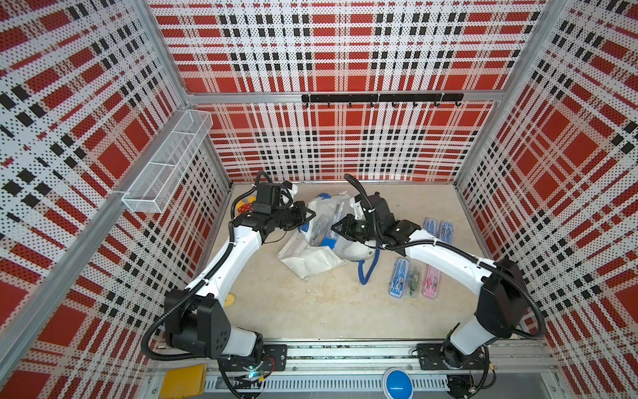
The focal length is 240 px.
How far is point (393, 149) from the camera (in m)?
1.145
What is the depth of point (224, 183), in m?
1.228
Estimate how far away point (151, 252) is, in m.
0.753
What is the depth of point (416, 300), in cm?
86.4
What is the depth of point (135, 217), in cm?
69.8
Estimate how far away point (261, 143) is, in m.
1.102
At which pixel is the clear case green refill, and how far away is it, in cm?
(412, 285), 88.2 cm
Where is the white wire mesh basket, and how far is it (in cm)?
(152, 192), 69.4 cm
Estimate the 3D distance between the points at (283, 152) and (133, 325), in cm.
81.9
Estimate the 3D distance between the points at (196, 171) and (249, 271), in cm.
47.6
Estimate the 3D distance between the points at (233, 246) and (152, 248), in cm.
43.6
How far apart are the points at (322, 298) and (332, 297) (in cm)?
3.7
